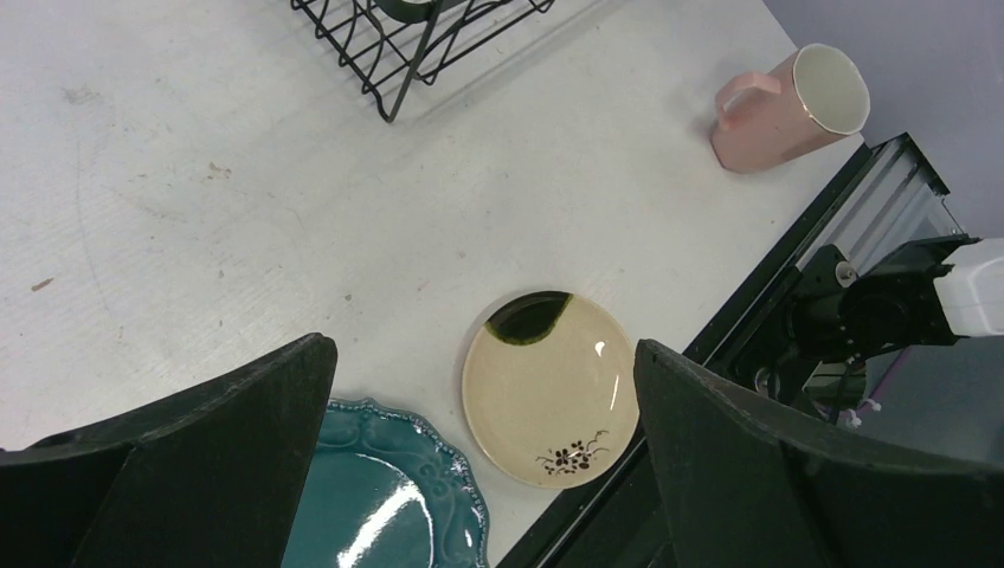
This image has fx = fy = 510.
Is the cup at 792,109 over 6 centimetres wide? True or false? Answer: true
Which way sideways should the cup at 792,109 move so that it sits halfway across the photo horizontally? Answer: left
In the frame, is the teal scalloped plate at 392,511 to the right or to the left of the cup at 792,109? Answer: left
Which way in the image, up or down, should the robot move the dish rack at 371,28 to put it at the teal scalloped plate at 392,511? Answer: down
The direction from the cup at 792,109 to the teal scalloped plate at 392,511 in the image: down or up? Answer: down
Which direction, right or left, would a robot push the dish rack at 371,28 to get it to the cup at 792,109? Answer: right
